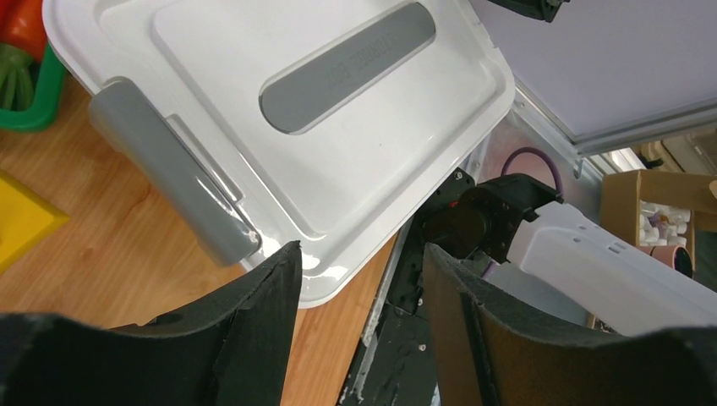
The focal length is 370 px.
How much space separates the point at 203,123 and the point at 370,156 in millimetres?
104

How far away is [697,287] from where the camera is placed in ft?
0.86

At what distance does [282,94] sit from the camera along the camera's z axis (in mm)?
217

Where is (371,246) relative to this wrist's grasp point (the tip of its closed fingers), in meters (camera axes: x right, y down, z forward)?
(0.006, 0.008, 0.086)

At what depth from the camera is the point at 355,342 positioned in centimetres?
39.1

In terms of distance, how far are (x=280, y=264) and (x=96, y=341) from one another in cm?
7.6

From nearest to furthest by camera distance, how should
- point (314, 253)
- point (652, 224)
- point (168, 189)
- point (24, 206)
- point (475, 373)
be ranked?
point (475, 373) → point (168, 189) → point (314, 253) → point (24, 206) → point (652, 224)

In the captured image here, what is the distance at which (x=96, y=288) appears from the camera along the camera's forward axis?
283mm

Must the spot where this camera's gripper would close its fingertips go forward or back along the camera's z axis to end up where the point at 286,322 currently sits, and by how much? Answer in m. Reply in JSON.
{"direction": "back", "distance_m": 0.032}

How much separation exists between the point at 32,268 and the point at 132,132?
0.594 feet

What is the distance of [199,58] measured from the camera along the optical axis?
19.4cm

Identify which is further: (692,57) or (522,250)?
(692,57)

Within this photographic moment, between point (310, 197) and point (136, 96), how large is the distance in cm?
10.1

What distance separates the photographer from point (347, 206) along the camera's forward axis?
23.0 centimetres

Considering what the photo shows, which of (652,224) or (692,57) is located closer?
(692,57)

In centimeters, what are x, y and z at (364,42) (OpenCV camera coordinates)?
(0.0, -11.3, 25.1)

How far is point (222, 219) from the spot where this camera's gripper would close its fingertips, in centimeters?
8.3

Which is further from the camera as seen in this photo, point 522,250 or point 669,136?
point 669,136

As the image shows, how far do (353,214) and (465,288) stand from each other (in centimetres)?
14.0

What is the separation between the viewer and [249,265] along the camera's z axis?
19.6cm

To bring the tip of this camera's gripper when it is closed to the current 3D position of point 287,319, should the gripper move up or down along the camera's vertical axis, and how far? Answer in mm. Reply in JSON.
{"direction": "down", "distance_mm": 19}

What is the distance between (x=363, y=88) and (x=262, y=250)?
127mm

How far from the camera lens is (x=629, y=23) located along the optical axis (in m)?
0.45

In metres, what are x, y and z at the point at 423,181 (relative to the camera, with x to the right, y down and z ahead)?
(0.041, -0.018, 0.262)

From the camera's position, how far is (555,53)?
52.8cm

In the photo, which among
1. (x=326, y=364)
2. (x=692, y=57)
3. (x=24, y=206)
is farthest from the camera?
(x=692, y=57)

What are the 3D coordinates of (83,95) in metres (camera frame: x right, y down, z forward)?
(-0.229, -0.091, 0.294)
